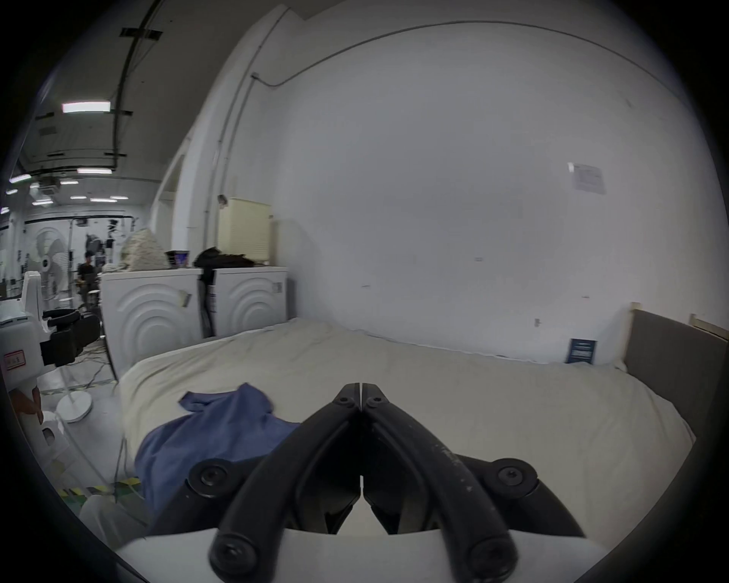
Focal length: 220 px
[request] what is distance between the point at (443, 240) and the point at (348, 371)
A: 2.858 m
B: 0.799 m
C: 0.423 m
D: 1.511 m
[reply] B: 0.799 m
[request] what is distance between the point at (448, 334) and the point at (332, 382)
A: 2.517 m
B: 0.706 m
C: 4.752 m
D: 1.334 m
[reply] B: 0.706 m
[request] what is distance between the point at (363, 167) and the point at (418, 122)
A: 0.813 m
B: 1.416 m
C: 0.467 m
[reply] C: 0.467 m
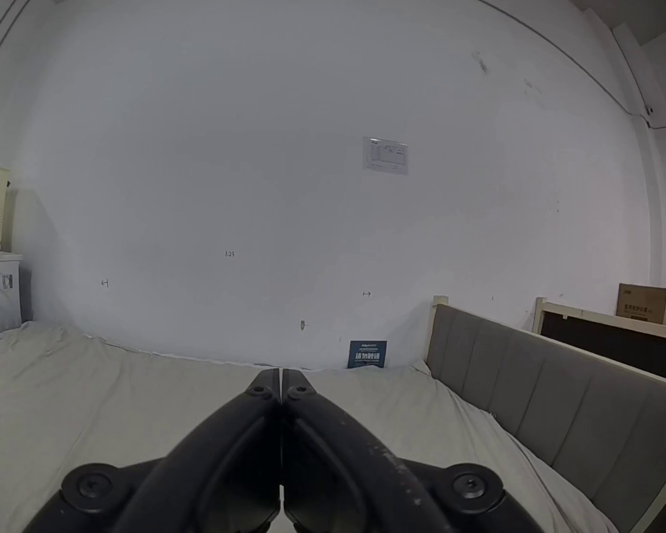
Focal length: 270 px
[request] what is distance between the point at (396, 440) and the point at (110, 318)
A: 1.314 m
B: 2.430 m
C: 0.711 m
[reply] A: 1.314 m
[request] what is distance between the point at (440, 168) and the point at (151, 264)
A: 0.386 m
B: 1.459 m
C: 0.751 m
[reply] B: 1.459 m
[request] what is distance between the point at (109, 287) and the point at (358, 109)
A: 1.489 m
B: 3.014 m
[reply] A: 1.489 m
